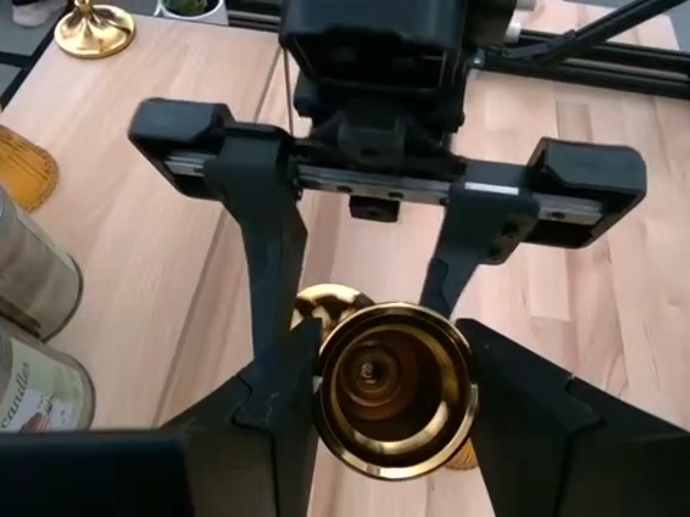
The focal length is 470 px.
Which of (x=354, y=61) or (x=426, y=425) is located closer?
(x=426, y=425)

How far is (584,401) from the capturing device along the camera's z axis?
0.213 ft

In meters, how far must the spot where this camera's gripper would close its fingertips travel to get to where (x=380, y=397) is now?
0.01

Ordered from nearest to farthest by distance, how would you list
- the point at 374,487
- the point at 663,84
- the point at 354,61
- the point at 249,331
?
the point at 354,61, the point at 374,487, the point at 249,331, the point at 663,84

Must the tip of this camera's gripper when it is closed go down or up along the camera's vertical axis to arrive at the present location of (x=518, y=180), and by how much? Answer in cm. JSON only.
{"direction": "up", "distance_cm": 4.8}

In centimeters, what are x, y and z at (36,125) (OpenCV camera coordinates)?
(-24.3, -10.5, 36.6)

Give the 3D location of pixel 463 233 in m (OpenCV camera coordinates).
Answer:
(0.040, -0.008, 0.156)

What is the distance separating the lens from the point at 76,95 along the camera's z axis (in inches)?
15.09

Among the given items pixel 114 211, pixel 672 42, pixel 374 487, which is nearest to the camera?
pixel 114 211

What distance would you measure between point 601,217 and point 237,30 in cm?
38.6

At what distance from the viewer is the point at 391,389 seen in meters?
0.10

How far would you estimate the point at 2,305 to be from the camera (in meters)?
0.24

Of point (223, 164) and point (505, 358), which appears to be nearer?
point (505, 358)

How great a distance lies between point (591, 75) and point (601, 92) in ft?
0.09

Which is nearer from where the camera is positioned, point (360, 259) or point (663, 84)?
point (360, 259)

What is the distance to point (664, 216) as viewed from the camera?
0.53m

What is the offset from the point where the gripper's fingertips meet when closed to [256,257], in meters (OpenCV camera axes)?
(-0.042, -0.020, 0.055)

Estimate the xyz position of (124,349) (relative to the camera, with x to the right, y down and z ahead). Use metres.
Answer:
(-0.135, 0.056, 0.283)

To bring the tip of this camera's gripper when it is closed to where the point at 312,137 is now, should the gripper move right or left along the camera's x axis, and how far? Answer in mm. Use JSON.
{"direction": "left", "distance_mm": 23}

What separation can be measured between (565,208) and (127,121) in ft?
1.12

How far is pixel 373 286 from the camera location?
0.47 meters

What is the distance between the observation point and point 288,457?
0.07m

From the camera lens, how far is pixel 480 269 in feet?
1.60

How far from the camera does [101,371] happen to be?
276mm

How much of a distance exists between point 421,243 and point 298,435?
436mm

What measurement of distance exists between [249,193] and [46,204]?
0.807 ft

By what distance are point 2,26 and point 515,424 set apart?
97.73 inches
